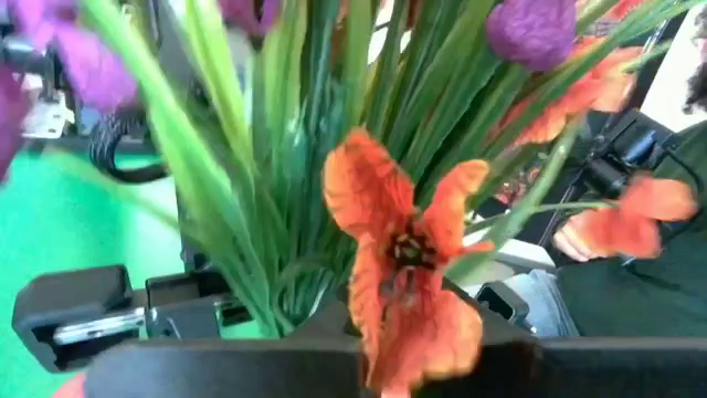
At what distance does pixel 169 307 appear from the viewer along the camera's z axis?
0.16m

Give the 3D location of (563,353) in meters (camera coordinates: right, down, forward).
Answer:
(0.020, 0.015, 0.034)

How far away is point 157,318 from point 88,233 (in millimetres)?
275

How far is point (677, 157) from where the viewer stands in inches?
21.60

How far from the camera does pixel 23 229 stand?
33.9cm

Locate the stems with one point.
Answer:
[276, 189]

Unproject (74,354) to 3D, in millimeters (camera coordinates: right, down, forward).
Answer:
(-127, 69, 160)

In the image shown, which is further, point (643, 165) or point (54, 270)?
point (643, 165)

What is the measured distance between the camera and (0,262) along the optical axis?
0.30 m

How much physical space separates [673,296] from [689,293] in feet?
0.07

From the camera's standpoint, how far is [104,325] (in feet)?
0.49

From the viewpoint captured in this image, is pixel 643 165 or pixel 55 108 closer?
pixel 55 108

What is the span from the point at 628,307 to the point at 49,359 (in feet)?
2.44

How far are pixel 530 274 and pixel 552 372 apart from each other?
0.88 m

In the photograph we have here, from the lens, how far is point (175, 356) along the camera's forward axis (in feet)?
0.11

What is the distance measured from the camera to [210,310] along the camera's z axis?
0.554 ft

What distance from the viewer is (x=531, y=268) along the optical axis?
2.928 ft

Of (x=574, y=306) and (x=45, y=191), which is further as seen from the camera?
(x=574, y=306)
